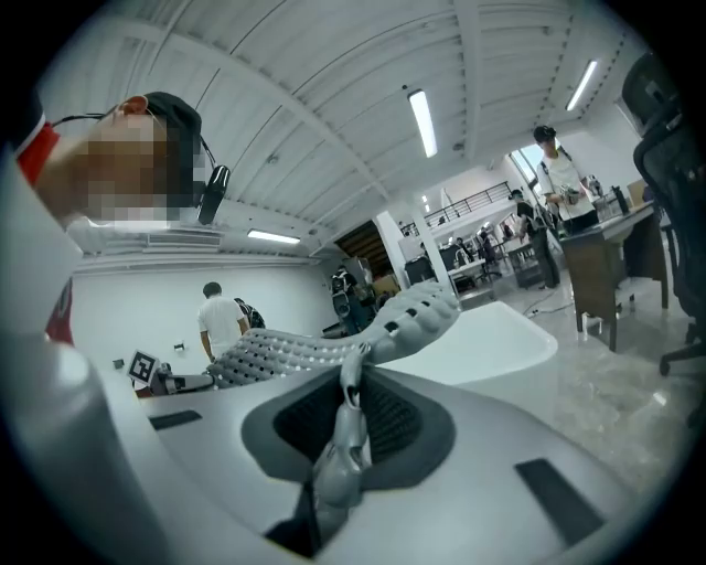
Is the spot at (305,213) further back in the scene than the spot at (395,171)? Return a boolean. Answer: true
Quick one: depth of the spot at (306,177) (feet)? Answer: approximately 9.5 ft
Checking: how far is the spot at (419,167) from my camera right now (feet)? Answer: approximately 10.9 ft
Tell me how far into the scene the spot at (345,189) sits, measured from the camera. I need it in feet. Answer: approximately 12.0 ft
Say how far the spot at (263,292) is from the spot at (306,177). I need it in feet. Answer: approximately 9.4 ft
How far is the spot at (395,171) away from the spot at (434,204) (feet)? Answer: approximately 6.2 ft
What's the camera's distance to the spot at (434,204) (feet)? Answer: approximately 14.4 ft
